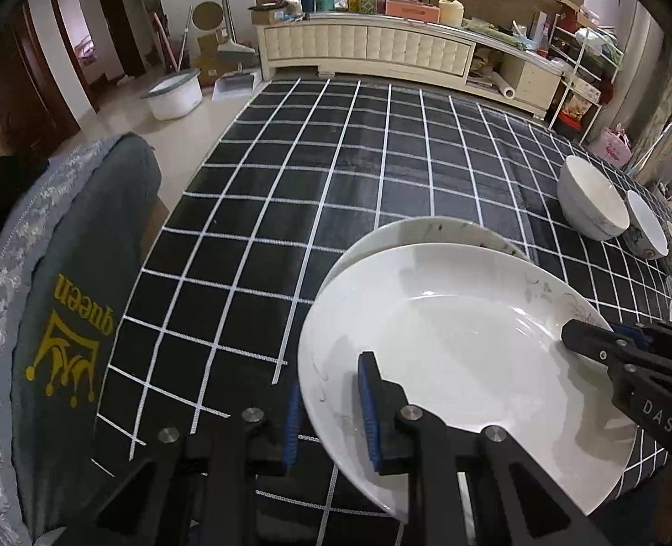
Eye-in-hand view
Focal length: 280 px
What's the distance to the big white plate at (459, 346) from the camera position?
0.145 metres
